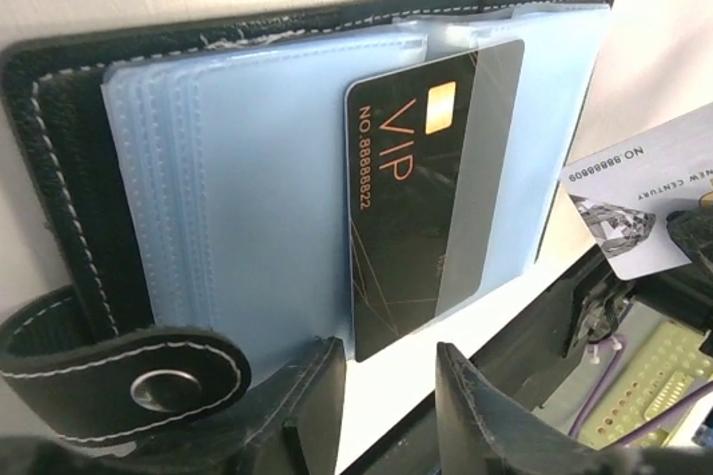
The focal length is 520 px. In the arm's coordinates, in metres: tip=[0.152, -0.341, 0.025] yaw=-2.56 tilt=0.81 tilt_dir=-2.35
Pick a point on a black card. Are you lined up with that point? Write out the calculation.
Black card: at (406, 115)
Spot straight below the gripper: (368, 333)
Gap right in the image: about 0.014 m
Gap up in the image: about 0.063 m
Image right, in the arm's axes = (cos(yaw), sin(yaw)) = (cos(-2.56), sin(-2.56)) = (-0.836, -0.549)
Image up, in the arm's axes = (-sin(yaw), cos(yaw)) = (0.549, -0.836)
Move = gap right * image right + gap up * image up = 0.014 * (-0.836, -0.549) + 0.063 * (0.549, -0.836) = (0.023, -0.060) m
New position = tip + move = (0.152, -0.341) + (0.023, -0.060) = (0.175, -0.401) m
Distance to move = sqrt(0.023^2 + (-0.060)^2) = 0.064 m
Lined up (within 0.02 m)? 0.064 >= 0.02, so no
